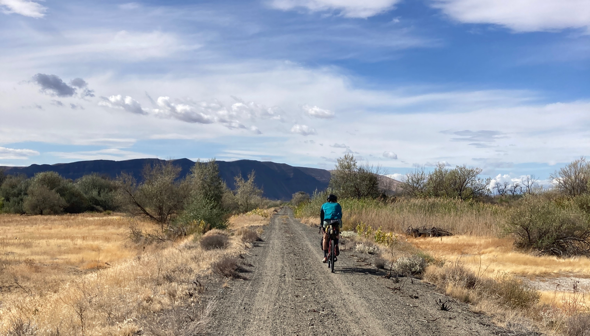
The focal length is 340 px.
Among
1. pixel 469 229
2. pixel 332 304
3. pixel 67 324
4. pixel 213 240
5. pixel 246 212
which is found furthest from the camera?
pixel 246 212

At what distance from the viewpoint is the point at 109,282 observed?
8.66m

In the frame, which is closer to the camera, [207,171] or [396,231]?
[396,231]

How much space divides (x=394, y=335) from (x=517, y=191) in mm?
53600

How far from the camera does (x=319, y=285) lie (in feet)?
26.3

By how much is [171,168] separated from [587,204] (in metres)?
33.4

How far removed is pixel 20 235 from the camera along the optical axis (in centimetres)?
2947

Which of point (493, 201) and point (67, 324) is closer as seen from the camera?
point (67, 324)

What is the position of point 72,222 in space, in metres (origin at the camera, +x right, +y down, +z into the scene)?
(-26.07, 6.41, 40.31)

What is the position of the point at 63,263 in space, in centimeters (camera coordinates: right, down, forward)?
(-1254, 515, 1866)

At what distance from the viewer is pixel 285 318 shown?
5.68 meters

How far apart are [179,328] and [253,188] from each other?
62.9 metres

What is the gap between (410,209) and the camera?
23531 mm

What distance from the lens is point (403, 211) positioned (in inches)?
915

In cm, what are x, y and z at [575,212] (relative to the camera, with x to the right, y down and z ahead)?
(1287, 202, 1582)

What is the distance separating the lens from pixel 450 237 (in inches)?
749

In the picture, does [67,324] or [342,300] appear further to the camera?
[342,300]

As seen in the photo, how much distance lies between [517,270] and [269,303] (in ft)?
31.2

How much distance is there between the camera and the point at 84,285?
8.33 metres

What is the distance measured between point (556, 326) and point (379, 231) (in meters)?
10.4

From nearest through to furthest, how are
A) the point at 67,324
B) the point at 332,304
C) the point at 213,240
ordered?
1. the point at 67,324
2. the point at 332,304
3. the point at 213,240

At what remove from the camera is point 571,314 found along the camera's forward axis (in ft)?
19.0

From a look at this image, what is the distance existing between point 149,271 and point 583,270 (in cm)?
1429
